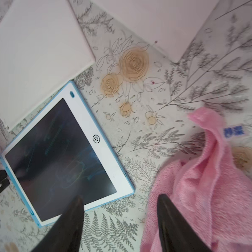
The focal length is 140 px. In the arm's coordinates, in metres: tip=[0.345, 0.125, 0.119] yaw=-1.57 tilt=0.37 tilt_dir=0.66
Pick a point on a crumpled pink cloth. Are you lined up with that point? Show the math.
Crumpled pink cloth: at (215, 185)
Where the gripper would land: (138, 149)
Gap right in the image ≈ 0.086 m
Gap up in the image ≈ -0.019 m
Image right, in the arm's axes = (cos(yaw), sin(yaw)) = (cos(-1.57), sin(-1.57)) = (0.001, -1.000)
Image up, in the arm's axes = (-sin(yaw), cos(yaw)) = (1.000, 0.001)
Move = gap right × image right + gap up × image up = 0.086 × (0.001, -1.000) + (-0.019) × (1.000, 0.001) = (-0.019, -0.086) m
Goal = tip + move = (0.345, 0.125) + (-0.019, -0.086) = (0.326, 0.039) m
Length of the move = √((-0.019)² + (-0.086)²) = 0.088 m
Lined up (within 0.02 m)? 0.088 ≥ 0.02, so no
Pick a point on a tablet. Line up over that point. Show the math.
Tablet: at (60, 157)
Where the gripper would land: (138, 149)
Gap right in the image ≈ -0.133 m
Gap up in the image ≈ -0.027 m
Image right, in the arm's axes = (cos(yaw), sin(yaw)) = (cos(-1.57), sin(-1.57)) = (0.001, -1.000)
Image up, in the arm's axes = (-sin(yaw), cos(yaw)) = (1.000, 0.001)
Move = gap right × image right + gap up × image up = -0.133 × (0.001, -1.000) + (-0.027) × (1.000, 0.001) = (-0.027, 0.133) m
Goal = tip + move = (0.345, 0.125) + (-0.027, 0.133) = (0.318, 0.258) m
Length of the move = √((-0.027)² + 0.133²) = 0.136 m
Lined up to begin with (within 0.02 m)? 0.136 ≥ 0.02, so no
